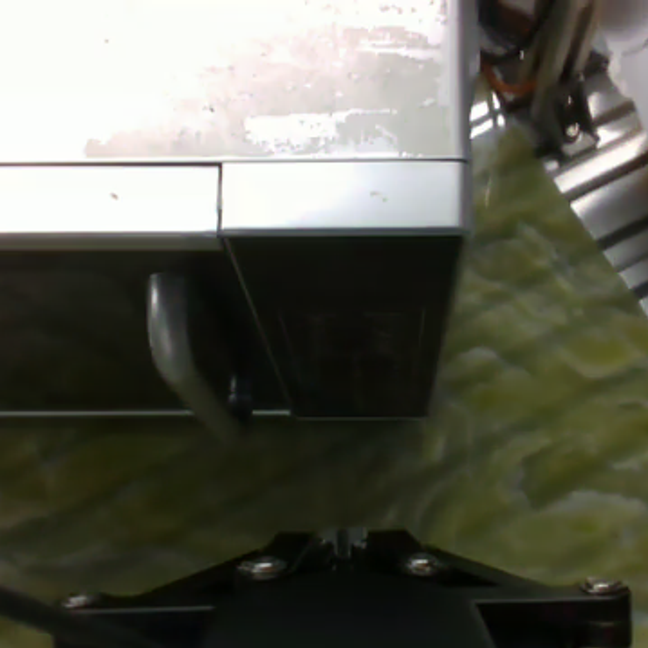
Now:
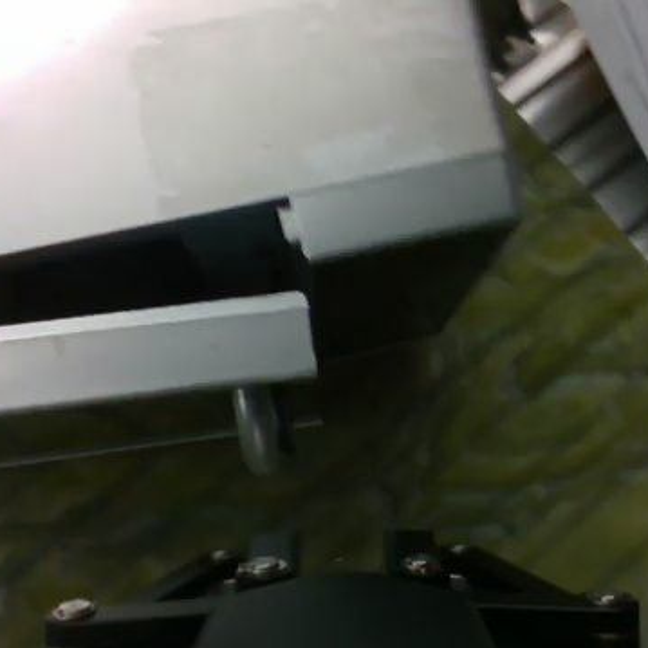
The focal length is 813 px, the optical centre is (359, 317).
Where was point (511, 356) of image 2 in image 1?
[523, 453]
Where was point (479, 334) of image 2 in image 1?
[492, 423]
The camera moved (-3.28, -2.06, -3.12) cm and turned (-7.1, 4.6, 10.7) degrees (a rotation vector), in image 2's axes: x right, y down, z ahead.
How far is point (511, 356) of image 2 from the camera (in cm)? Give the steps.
Match in image 1: (523, 453)
Lens distortion: small
Corrected for the turn = (523, 453) rotated by (7.1, -4.6, -10.7) degrees = (467, 325)
Shift in x = 467 − 511 = -44 px
Pixels from centre = 467 − 359 = 108 px
Depth = (focal length × move right − pixels from centre × move ahead) ÷ shift = (813 × (-3.28) − 108 × (-3.12)) ÷ (-44) = (-2666.64 − (-336.96)) ÷ (-44) = -2329.68 ÷ (-44) = 52.9 cm
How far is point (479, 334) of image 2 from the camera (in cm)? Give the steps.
Match in image 1: (492, 423)
Lens distortion: small
Corrected for the turn = (492, 423) rotated by (7.1, -4.6, -10.7) degrees = (433, 302)
Shift in x = 433 − 479 = -46 px
Pixels from centre = 433 − 359 = 74 px
Depth = (focal length × move right − pixels from centre × move ahead) ÷ shift = (813 × (-3.28) − 74 × (-3.12)) ÷ (-46) = (-2666.64 − (-230.88)) ÷ (-46) = -2435.76 ÷ (-46) = 53.0 cm
